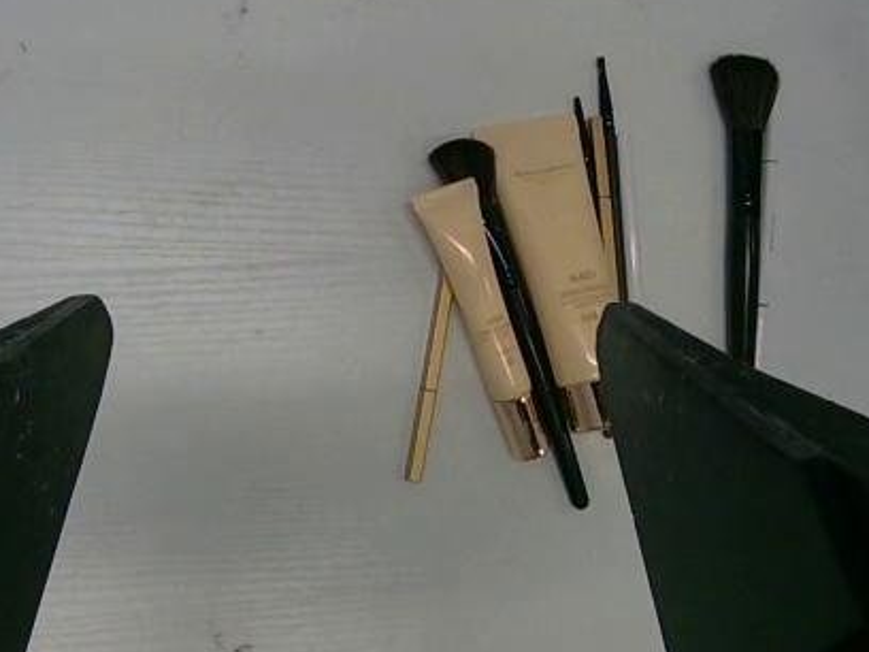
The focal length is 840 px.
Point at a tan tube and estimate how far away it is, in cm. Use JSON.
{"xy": [450, 218], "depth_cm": 36.9}
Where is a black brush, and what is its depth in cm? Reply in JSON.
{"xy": [744, 79], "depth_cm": 42.0}
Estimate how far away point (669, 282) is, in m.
0.404
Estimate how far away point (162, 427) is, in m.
0.346
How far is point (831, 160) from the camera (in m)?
0.434
